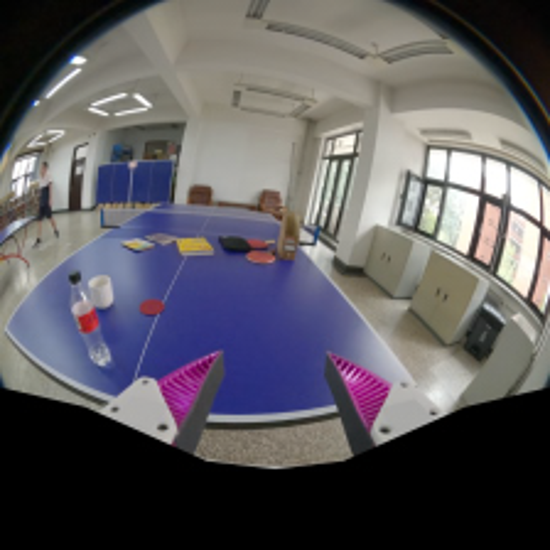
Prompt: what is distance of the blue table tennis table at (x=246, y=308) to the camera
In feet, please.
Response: 2.4 feet

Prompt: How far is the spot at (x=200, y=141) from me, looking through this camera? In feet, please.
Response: 17.7 feet

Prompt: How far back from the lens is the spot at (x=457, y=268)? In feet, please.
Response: 6.0 feet

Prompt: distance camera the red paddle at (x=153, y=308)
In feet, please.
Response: 2.0 feet

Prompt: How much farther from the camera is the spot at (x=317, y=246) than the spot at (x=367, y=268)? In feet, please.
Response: 4.2 feet

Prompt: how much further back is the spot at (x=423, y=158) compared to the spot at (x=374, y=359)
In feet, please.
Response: 8.2 feet

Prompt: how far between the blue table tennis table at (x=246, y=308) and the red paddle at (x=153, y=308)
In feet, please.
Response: 1.1 feet

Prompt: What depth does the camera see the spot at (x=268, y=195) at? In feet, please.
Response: 20.7 feet

